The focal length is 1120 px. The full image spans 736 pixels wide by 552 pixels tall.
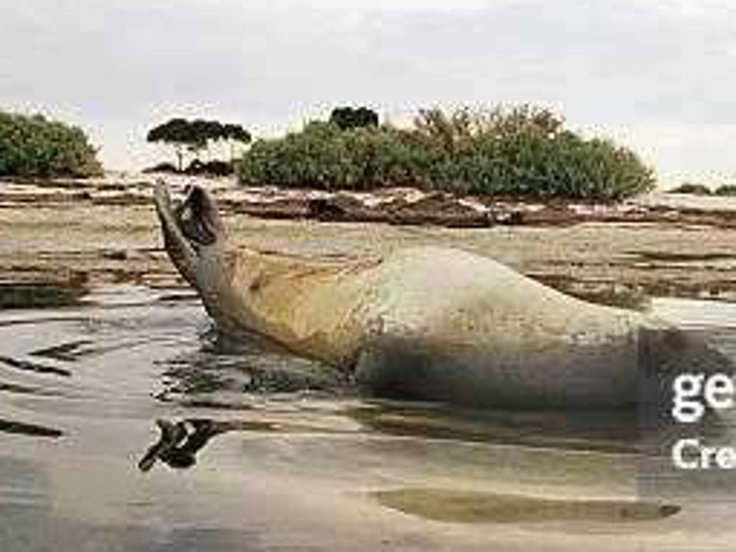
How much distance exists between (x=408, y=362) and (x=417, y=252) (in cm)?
75

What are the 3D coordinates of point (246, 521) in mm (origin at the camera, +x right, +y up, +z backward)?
(-342, -706, -3311)

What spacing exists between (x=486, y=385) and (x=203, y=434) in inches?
57.2

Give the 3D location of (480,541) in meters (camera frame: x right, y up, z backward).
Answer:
(0.32, -0.74, -3.12)

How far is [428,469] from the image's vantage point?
401 cm

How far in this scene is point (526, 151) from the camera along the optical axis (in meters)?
24.3

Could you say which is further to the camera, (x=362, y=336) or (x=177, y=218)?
(x=177, y=218)

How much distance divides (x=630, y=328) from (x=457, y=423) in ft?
3.38

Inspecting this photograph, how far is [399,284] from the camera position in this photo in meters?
5.81

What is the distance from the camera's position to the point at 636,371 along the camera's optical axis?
528 centimetres

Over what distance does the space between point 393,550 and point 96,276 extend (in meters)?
9.89

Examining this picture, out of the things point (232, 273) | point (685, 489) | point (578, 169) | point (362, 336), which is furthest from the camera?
point (578, 169)

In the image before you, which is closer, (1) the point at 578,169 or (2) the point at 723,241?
(2) the point at 723,241

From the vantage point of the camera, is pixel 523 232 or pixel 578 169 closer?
pixel 523 232

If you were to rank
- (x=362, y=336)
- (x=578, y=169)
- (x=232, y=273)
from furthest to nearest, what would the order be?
1. (x=578, y=169)
2. (x=232, y=273)
3. (x=362, y=336)

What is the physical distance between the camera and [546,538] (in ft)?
10.3

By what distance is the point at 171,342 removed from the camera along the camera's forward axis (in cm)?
714

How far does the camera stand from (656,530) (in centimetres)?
324

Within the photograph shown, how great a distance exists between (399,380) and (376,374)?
0.14 m

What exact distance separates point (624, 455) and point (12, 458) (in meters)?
2.23

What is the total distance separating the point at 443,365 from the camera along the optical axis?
5.42 metres

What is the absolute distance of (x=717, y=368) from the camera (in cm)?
540

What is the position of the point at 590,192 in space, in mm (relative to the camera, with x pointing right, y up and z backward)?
(4820, 1807, -23765)
